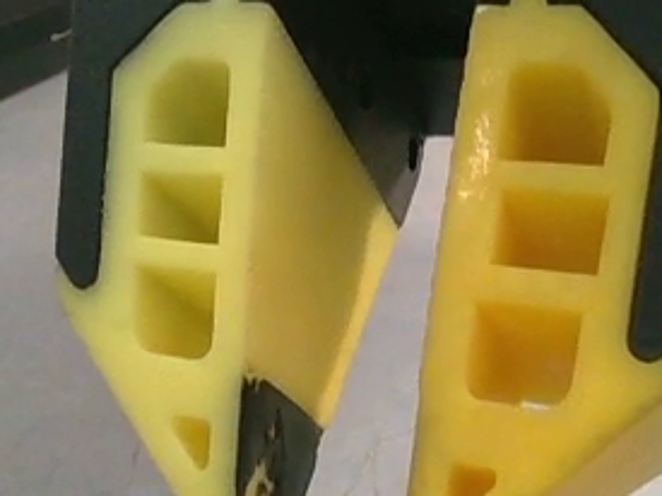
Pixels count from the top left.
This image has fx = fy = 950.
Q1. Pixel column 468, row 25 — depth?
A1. Roughly 135 millimetres.

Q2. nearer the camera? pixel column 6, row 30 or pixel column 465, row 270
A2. Pixel column 465, row 270.

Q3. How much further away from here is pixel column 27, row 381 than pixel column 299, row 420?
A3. Roughly 237 millimetres.

